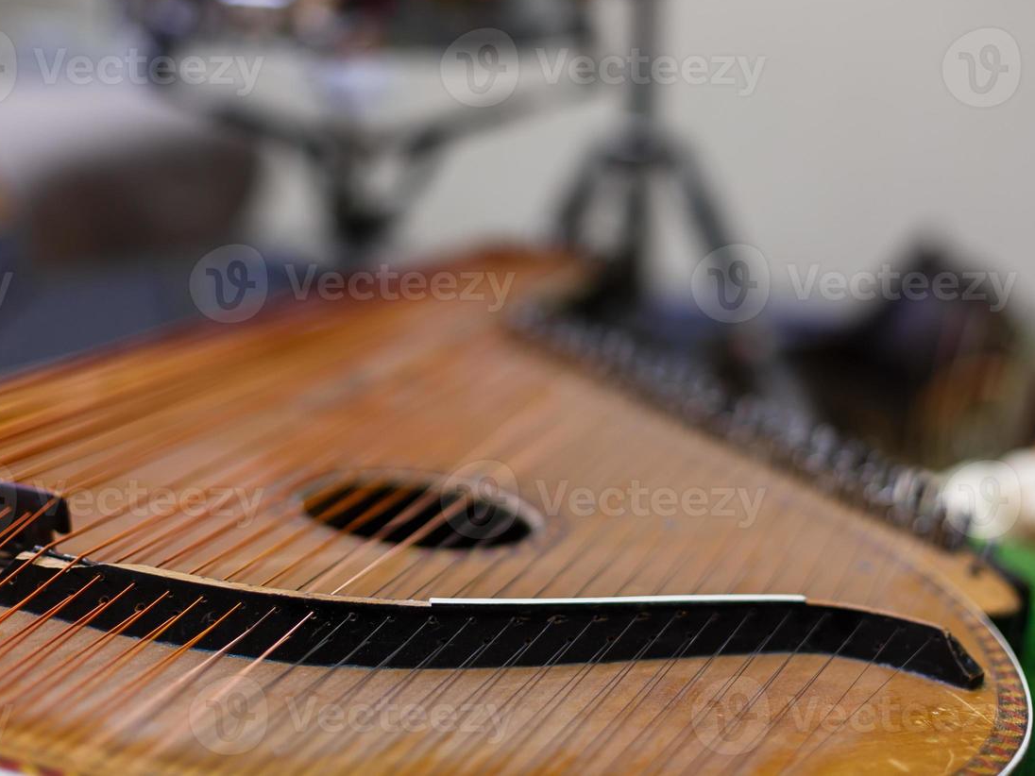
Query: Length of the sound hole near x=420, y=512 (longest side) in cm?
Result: End to end, the sound hole near x=420, y=512 spans about 9.8 cm.
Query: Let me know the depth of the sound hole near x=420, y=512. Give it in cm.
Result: The sound hole near x=420, y=512 lies at roughly 77.5 cm from the camera.
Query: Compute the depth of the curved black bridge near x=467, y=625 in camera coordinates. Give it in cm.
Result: Seen from the camera, the curved black bridge near x=467, y=625 lies at a depth of 64.7 cm.
